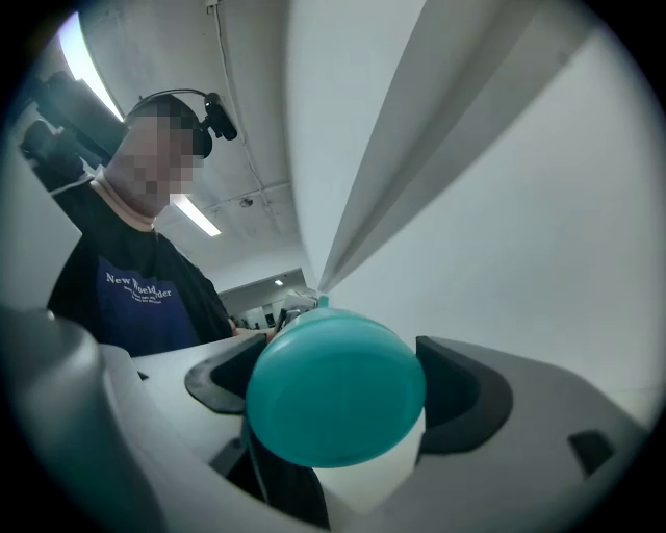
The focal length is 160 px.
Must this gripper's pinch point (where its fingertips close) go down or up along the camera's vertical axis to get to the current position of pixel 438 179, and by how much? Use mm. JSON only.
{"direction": "up", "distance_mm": 253}

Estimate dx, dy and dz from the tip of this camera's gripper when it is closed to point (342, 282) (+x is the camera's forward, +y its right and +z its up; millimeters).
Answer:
(1467, 65, -153)

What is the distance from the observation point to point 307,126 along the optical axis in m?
0.632

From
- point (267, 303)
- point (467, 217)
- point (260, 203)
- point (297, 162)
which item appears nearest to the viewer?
point (467, 217)

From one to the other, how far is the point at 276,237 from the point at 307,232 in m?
2.012

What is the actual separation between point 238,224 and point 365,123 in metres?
3.344

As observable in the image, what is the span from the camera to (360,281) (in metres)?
1.076

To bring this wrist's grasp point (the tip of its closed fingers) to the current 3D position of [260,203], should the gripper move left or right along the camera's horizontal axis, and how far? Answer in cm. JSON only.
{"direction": "left", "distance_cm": 140.1}

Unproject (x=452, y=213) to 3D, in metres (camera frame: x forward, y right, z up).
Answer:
(0.316, 0.273, 0.115)

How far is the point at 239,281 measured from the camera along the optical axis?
3.168 m

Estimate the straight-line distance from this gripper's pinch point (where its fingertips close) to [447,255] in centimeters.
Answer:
40.2

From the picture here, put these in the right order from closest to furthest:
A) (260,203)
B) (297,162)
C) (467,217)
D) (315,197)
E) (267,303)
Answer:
(467,217), (315,197), (297,162), (260,203), (267,303)

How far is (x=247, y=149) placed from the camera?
1.368m

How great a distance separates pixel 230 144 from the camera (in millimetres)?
1437

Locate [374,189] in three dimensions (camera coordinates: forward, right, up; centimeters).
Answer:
(49.0, 12.3, 24.1)

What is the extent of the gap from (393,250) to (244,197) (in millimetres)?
2625

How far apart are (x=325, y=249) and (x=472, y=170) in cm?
93.3

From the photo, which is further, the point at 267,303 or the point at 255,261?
the point at 267,303

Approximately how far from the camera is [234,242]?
336.3 centimetres

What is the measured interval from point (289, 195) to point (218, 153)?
1274mm

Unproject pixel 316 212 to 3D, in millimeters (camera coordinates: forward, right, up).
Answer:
(1011, -134, 328)

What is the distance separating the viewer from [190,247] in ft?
9.789

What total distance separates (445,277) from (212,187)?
9.524 ft

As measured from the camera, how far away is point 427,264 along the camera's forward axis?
44.9cm

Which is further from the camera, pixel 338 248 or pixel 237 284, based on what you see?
pixel 237 284

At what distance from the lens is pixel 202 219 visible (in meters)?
1.776

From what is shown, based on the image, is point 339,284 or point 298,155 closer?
point 298,155
